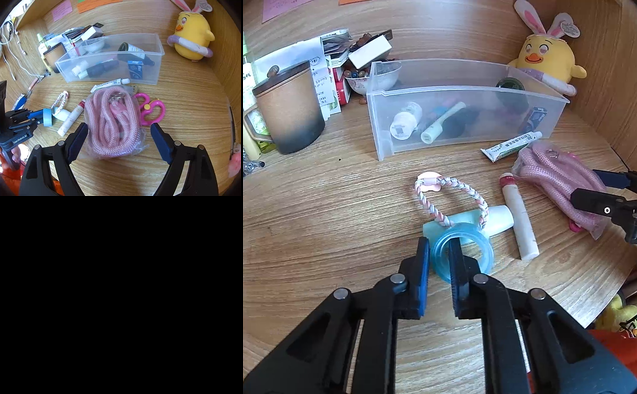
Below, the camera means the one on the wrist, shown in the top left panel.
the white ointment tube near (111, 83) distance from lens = 17.0 cm
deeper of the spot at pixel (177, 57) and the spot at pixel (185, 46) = The spot at pixel (177, 57)
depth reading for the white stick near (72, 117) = 15.1 cm
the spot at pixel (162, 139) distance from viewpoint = 7.4 cm
